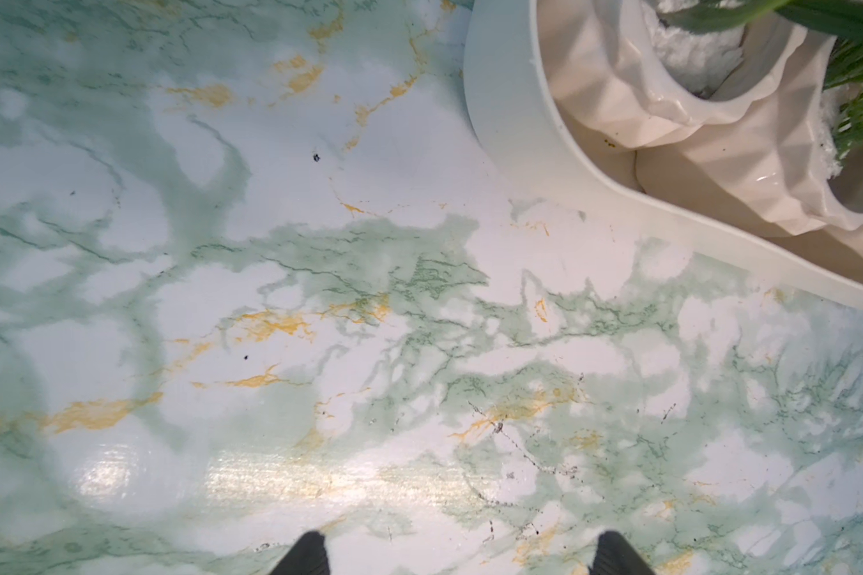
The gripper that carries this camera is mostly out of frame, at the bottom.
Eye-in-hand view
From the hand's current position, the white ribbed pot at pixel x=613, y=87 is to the right.
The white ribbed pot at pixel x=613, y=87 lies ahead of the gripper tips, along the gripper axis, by 9.3 centimeters.
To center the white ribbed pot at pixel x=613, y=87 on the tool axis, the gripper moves 5.2 centimeters right and 8.6 centimeters up.
